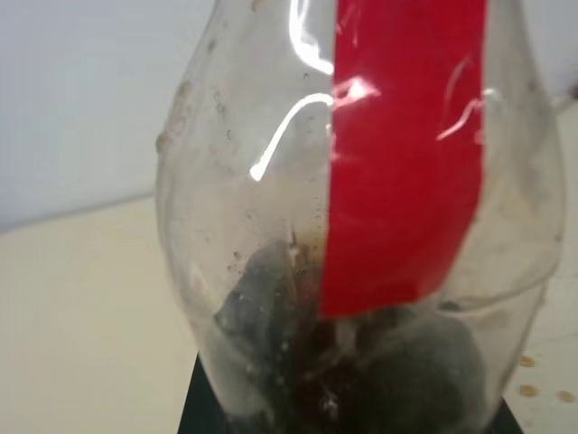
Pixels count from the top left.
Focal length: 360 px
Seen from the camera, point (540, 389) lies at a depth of 19.2 cm.
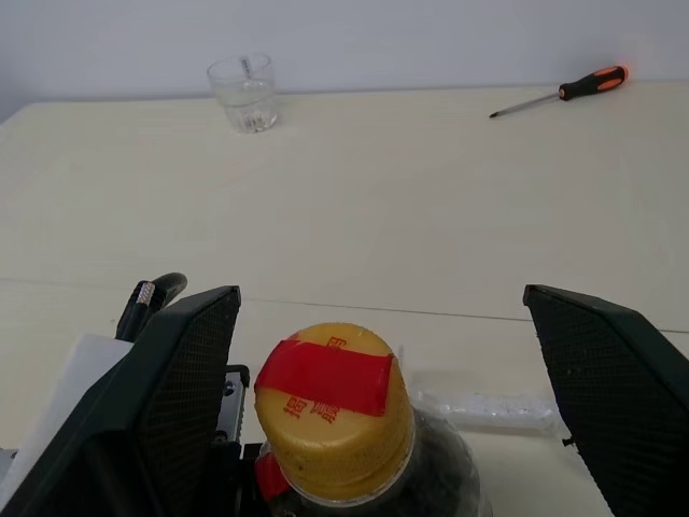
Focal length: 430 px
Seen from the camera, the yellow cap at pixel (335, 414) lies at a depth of 8.1 cm.
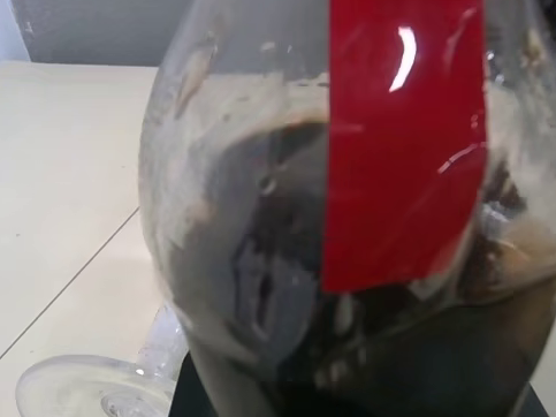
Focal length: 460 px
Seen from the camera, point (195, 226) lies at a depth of 17.7 cm.
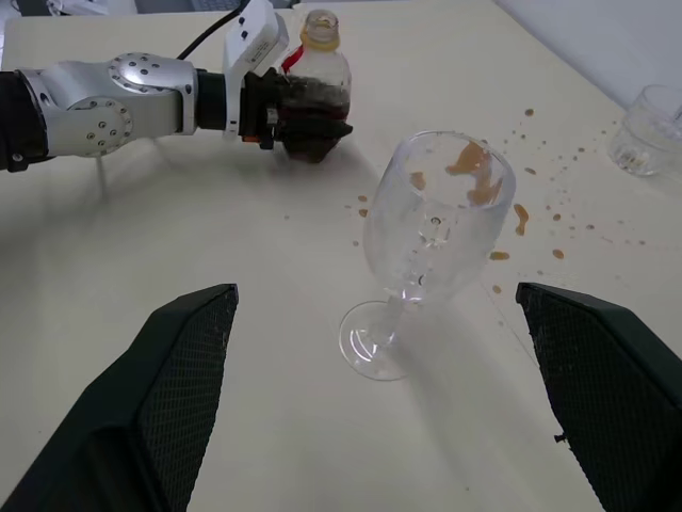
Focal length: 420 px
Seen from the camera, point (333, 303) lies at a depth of 34.2 cm.
